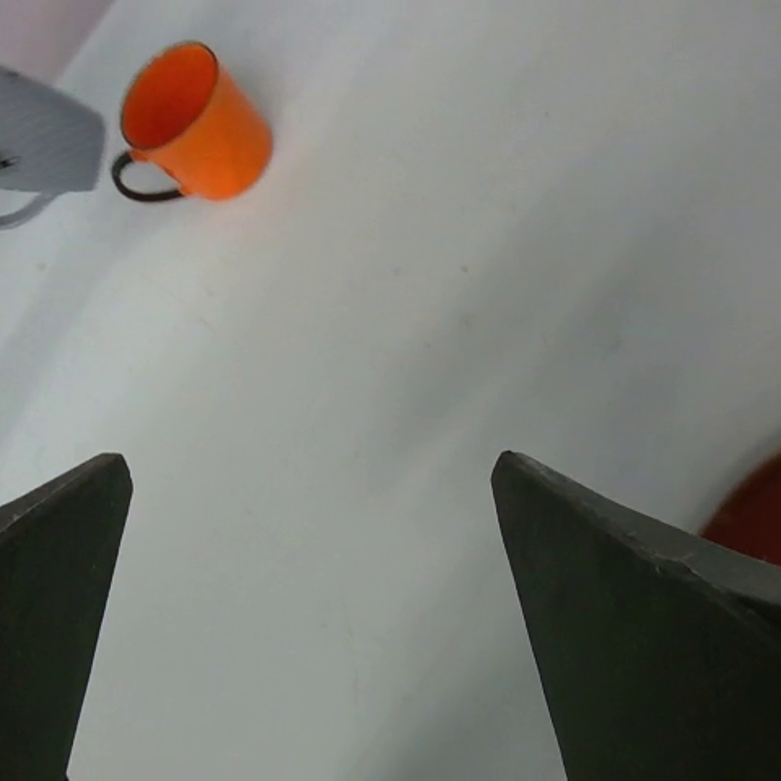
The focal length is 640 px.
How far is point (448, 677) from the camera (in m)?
0.354
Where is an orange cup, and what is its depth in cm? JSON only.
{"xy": [186, 93], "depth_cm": 50.6}
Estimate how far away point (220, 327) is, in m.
0.490
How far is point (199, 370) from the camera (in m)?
0.489
